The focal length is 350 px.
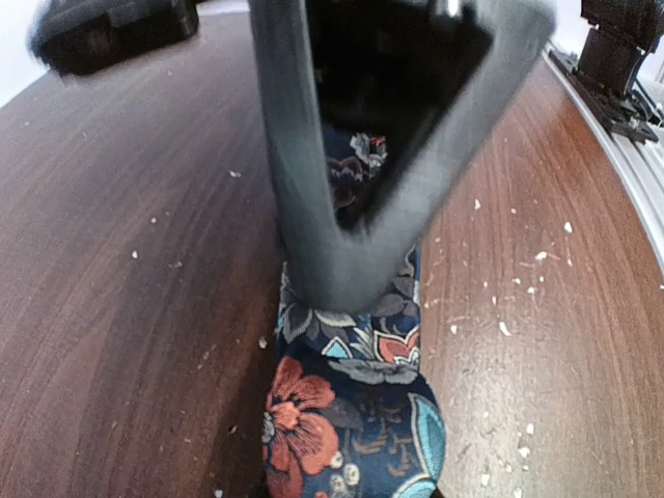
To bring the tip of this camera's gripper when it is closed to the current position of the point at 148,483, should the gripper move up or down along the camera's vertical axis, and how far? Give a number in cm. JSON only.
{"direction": "down", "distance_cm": 2.1}

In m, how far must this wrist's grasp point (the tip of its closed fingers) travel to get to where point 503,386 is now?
0.060

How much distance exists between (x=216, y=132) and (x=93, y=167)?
3.47 inches

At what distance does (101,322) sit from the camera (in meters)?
0.122

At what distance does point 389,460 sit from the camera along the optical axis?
0.183 feet

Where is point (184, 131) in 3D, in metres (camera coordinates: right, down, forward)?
(-0.104, -0.085, 0.206)

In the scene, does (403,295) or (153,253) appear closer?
(403,295)

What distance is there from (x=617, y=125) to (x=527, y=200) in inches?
6.98

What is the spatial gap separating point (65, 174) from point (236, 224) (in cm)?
15.0

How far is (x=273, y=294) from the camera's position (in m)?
0.133

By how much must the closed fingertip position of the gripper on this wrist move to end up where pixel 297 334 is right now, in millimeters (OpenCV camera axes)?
(-14, -31, 6)

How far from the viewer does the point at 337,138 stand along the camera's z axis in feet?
0.512

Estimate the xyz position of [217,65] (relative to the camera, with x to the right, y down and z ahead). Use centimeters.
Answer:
(-11.5, -18.0, 27.8)

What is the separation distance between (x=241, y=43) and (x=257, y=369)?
349 mm

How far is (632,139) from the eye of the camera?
231mm

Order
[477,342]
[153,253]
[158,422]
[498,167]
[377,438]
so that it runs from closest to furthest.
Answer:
[377,438] < [158,422] < [477,342] < [153,253] < [498,167]

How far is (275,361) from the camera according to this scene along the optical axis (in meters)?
0.116

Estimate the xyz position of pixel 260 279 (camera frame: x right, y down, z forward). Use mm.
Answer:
(-32, 8, 137)

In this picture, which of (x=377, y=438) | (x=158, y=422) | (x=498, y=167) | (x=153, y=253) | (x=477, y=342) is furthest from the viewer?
(x=498, y=167)

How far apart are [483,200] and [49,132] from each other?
1.159ft

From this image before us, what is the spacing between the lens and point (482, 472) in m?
0.092

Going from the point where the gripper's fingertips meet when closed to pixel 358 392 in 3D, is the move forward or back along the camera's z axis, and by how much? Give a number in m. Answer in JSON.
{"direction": "back", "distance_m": 0.028}

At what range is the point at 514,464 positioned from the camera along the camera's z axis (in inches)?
3.65

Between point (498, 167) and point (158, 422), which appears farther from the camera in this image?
point (498, 167)

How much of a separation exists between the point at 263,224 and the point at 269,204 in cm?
1.3

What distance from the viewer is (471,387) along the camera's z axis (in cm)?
11.0

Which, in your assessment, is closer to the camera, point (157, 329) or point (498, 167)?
point (157, 329)
